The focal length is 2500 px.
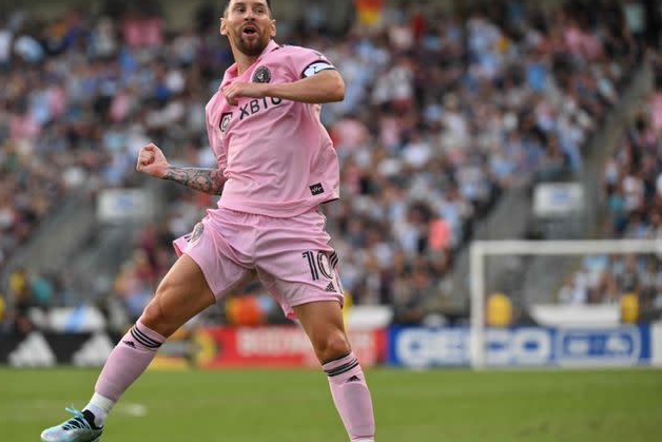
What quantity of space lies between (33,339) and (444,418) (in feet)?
78.9

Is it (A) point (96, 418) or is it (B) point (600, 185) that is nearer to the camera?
(A) point (96, 418)

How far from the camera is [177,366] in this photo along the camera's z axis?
49.5 meters

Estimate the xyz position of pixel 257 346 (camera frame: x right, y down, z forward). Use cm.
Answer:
(-144, 247, 4922)

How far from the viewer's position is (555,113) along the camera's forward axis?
52872 mm

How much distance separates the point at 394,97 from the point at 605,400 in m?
26.9

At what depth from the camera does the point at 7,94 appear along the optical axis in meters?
64.0

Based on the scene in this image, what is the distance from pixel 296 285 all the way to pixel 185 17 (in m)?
54.0

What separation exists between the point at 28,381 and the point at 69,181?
1847cm

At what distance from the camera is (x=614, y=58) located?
5383 centimetres

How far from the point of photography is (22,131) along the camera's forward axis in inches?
2455

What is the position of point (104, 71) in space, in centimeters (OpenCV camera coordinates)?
(-574, -380, 6342)

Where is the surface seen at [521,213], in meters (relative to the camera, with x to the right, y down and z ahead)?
(3.83, -0.15, 50.32)

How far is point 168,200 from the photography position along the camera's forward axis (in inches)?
2251

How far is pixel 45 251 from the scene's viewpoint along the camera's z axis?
190 feet

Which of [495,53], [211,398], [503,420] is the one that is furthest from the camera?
[495,53]

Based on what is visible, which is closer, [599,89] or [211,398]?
[211,398]

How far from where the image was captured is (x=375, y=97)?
188 feet

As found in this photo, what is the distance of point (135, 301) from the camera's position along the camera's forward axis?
52487 mm

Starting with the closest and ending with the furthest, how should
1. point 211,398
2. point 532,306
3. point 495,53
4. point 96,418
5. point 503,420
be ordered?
point 96,418, point 503,420, point 211,398, point 532,306, point 495,53

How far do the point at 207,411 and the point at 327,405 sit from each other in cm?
178

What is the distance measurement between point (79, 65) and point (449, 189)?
1550 centimetres

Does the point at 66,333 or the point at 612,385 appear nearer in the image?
the point at 612,385
